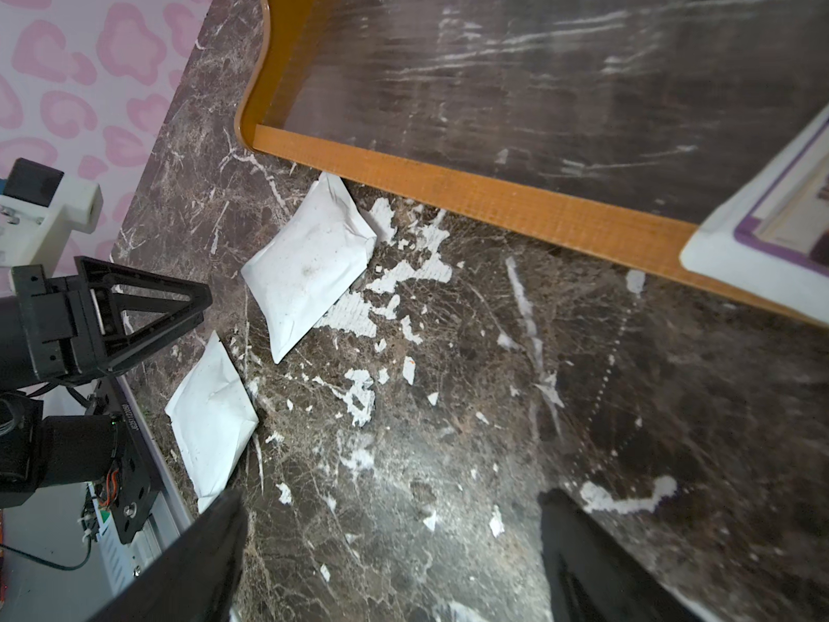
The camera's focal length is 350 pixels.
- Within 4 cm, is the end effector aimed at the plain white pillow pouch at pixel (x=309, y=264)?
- no
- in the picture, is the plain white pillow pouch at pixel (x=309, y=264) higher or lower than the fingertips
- higher
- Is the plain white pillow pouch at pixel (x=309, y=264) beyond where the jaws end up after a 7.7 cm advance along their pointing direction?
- yes
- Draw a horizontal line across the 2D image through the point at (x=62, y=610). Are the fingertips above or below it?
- above
